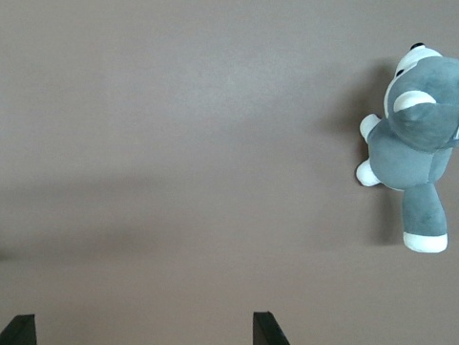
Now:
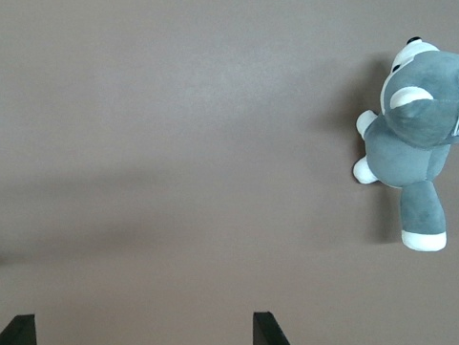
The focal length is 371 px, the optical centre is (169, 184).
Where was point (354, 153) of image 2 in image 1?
[357, 156]
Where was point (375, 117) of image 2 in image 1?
[378, 120]
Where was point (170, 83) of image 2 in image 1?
[178, 84]
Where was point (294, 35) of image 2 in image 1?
[300, 40]
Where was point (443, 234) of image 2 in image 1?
[444, 236]
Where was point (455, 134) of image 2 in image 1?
[457, 137]
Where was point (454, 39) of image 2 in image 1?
[457, 46]
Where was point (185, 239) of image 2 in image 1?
[190, 238]
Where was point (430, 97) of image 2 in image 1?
[433, 101]
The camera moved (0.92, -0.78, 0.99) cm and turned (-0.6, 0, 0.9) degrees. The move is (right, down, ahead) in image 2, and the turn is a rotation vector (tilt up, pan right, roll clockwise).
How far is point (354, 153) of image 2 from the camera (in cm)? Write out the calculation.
Same point in image 1: (357, 156)
Lens distortion: small
With the camera's turn undone = (357, 156) rotated by (0.6, 0, -0.9) degrees = (357, 149)
Disparity in y = 149 - 153 = -4 px, too small to triangulate
Depth by eye ≈ 57.8 cm
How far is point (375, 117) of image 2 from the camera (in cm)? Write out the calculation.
Same point in image 1: (378, 120)
Lens distortion: small
With the camera's turn undone = (378, 120) rotated by (0.6, 0, -0.9) degrees = (377, 113)
Disparity in y = 113 - 117 = -4 px, too small to triangulate
Depth by eye ≈ 53.9 cm
